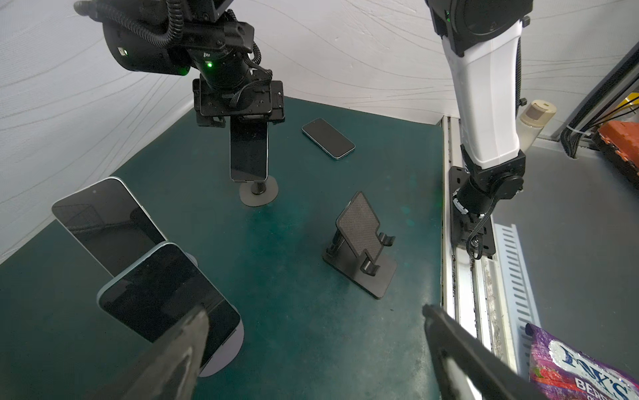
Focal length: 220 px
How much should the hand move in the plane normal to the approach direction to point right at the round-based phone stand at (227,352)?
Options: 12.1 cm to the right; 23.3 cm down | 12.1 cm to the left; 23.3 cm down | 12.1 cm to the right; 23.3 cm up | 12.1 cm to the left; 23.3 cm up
12.1 cm to the left; 23.3 cm down

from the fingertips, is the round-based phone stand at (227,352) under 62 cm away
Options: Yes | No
Yes

